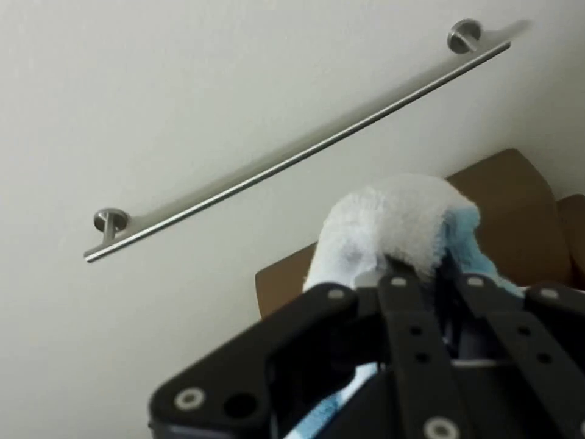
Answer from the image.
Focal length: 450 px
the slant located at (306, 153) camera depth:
68.1 centimeters
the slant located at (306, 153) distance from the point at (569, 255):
50.6 centimeters
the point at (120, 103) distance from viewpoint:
61.4 centimeters
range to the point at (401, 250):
14.1 centimeters
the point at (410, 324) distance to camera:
9.9 centimeters
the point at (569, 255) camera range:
75.8 centimeters
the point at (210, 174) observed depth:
71.5 centimeters
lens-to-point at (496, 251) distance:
75.0 centimeters
